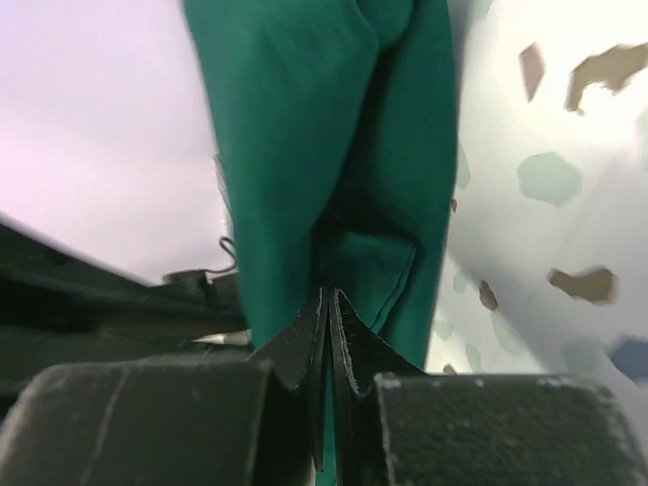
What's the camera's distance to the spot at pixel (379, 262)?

Approx. 16.6cm

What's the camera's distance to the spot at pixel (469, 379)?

Approx. 3.3cm

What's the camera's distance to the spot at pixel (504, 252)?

Approx. 12.9cm

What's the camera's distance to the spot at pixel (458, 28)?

Approx. 12.4cm

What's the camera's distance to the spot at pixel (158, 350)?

Approx. 14.5cm

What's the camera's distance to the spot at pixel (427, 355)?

Approx. 19.1cm

